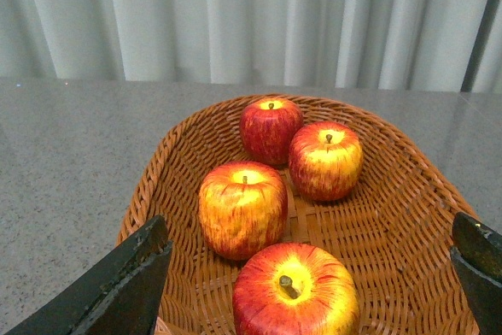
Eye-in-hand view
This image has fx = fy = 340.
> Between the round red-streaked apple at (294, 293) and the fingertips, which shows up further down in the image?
The round red-streaked apple at (294, 293)
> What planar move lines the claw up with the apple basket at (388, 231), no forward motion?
Right 9.2 cm, down 14.3 cm
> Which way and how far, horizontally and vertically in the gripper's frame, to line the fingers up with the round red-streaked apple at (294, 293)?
Right 0.2 cm, down 8.1 cm
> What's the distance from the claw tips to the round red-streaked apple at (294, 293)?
About 8.8 cm
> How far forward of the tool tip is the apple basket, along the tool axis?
About 14.3 cm
